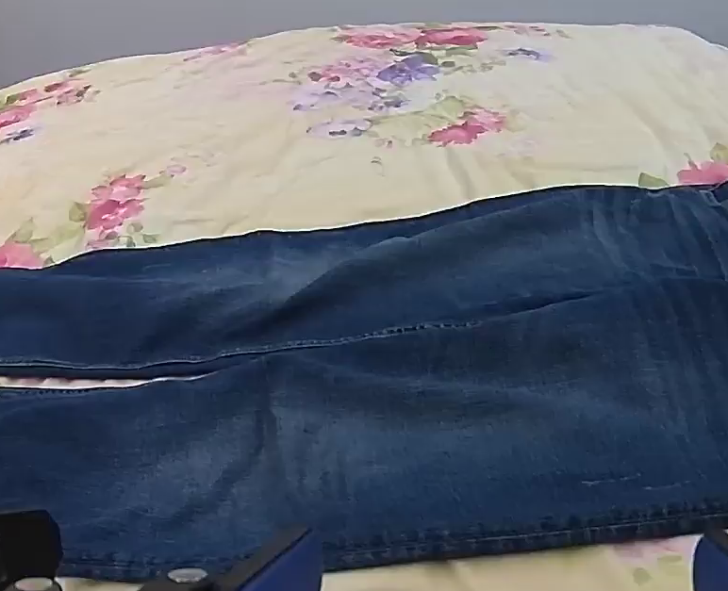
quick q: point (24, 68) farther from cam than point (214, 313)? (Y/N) Y
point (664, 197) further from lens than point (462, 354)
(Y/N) Y
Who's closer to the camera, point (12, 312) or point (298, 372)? point (298, 372)
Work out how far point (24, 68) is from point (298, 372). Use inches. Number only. 92.7
